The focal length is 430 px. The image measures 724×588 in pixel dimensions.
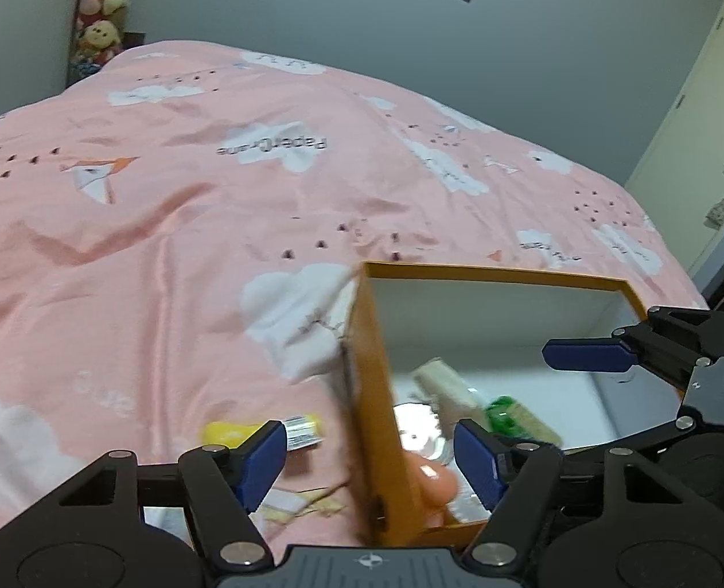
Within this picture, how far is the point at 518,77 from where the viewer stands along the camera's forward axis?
1.976 m

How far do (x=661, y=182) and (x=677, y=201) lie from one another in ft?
0.604

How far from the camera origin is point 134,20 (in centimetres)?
160.6

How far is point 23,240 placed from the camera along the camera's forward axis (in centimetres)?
28.3

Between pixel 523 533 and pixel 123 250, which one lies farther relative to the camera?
pixel 123 250

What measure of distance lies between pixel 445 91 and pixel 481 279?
1.992 meters

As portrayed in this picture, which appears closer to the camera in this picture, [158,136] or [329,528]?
[329,528]

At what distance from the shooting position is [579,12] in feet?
5.577

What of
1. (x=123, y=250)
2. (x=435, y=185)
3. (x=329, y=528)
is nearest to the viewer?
(x=329, y=528)

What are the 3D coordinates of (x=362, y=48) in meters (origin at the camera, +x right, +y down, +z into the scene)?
(-0.004, -1.217, 1.872)

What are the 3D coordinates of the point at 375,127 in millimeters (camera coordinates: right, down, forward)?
(23, -293, 714)

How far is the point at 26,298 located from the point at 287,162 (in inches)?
17.61

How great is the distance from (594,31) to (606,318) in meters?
2.215

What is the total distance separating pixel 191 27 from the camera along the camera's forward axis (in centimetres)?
169.7

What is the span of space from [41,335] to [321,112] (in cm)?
58.6

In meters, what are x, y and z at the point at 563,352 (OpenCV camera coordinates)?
(0.116, 0.032, 0.227)

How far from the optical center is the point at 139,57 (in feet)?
2.941

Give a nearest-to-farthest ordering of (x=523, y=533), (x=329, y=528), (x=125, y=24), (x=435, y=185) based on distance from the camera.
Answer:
(x=523, y=533), (x=329, y=528), (x=435, y=185), (x=125, y=24)

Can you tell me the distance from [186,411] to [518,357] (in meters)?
0.340

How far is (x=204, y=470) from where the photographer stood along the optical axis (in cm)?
8.7

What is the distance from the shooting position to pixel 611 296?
16.63 inches

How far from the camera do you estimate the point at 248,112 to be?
26.28 inches

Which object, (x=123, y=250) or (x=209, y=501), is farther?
(x=123, y=250)
